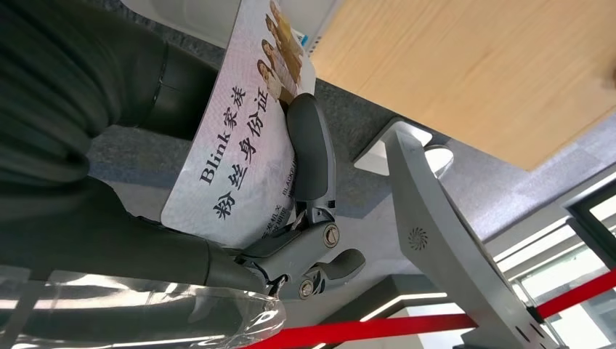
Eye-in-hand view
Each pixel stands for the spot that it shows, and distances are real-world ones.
The estimated distance from the spot at (442, 41) to the spot at (403, 197) is 1.12 m.
In this image, the depth of the spot at (428, 296) is roughly 3.23 m.
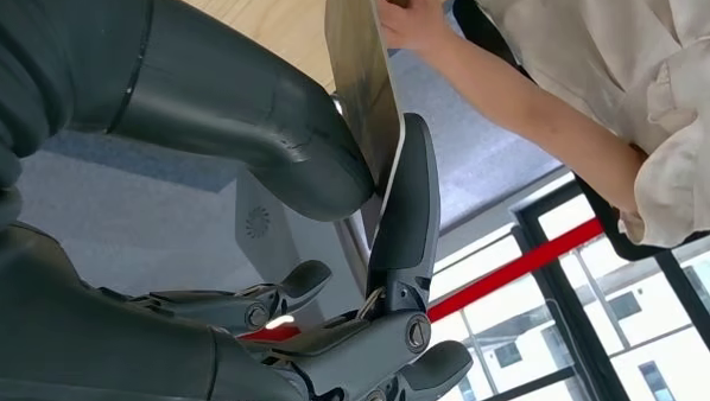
The estimated distance from the spot at (469, 140) to the spot at (355, 262) is 1.30 m.
In this image, the depth of the spot at (197, 267) is roughly 2.78 m.
